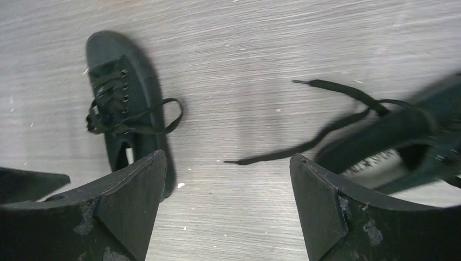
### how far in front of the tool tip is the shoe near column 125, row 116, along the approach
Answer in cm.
Around 13.4 cm

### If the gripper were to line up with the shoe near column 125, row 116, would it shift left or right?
Left

